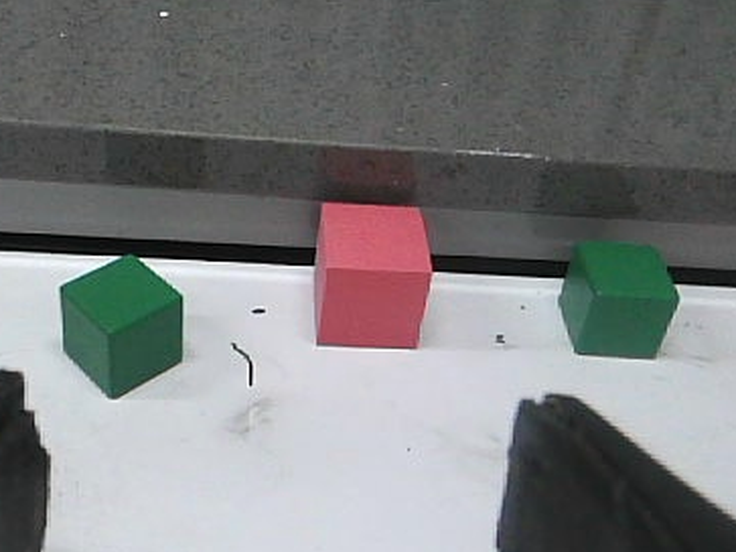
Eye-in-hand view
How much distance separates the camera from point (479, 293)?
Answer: About 0.635 metres.
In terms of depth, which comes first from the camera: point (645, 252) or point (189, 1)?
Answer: Point (645, 252) is nearer.
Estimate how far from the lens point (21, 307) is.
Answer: I'd estimate 0.571 metres.
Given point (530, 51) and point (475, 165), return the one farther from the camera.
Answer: The farther one is point (530, 51).
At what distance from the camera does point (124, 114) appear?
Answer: 0.571 metres, roughly.
